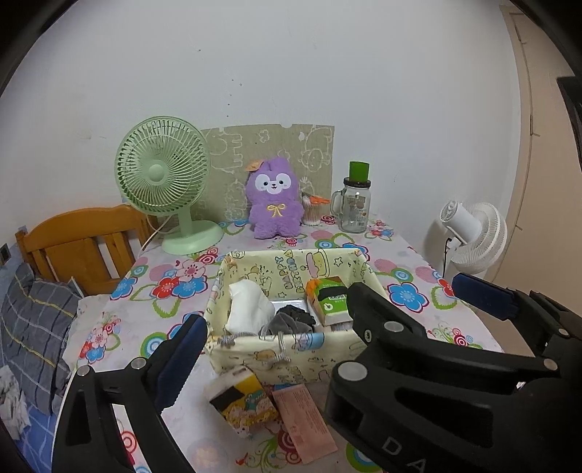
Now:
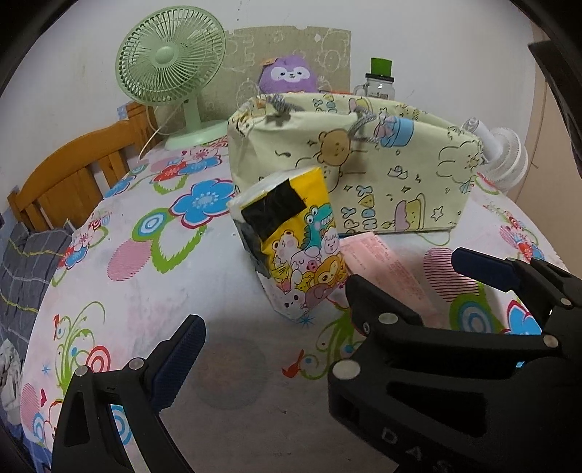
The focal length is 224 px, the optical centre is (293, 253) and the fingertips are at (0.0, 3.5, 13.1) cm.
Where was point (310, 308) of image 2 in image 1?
[253, 432]
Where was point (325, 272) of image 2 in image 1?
[260, 418]
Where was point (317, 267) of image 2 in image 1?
[255, 417]
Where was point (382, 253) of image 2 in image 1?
[305, 402]
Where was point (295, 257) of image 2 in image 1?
[241, 413]
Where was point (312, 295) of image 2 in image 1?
[253, 426]
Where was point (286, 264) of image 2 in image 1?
[236, 418]
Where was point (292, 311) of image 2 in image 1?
[241, 434]
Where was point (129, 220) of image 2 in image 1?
[136, 336]
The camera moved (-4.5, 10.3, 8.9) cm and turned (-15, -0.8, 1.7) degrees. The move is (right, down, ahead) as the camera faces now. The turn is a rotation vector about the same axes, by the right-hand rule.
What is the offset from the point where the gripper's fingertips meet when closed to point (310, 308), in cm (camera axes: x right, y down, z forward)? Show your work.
Same point in image 1: (253, 432)
Lens distortion: too large to triangulate
Depth ≈ 13.1 cm
Right of the camera = (x - centre x) × depth / focal length = (310 - 293) × 13.1 / 224 = 1.0 cm
Down from the camera = (y - centre y) × depth / focal length = (308 - 253) × 13.1 / 224 = 3.2 cm
From the fingertips = (right, down, depth) - fingertips = (1.0, 3.2, 13.1) - (0.0, 3.5, 13.1) = (1.0, -0.3, 0.0) cm
Between the fingers? yes
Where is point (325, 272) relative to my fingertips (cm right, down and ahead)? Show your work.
Same point in image 1: (260, 418)
Lens distortion: too large to triangulate
Depth ≈ 12.8 cm
Right of the camera = (x - centre x) × depth / focal length = (325 - 293) × 12.8 / 224 = 1.8 cm
Down from the camera = (y - centre y) × depth / focal length = (272 - 253) × 12.8 / 224 = 1.1 cm
From the fingertips = (right, down, depth) - fingertips = (1.8, 1.1, 12.8) - (0.0, 3.5, 13.1) = (1.8, -2.4, -0.3) cm
Between the fingers? no
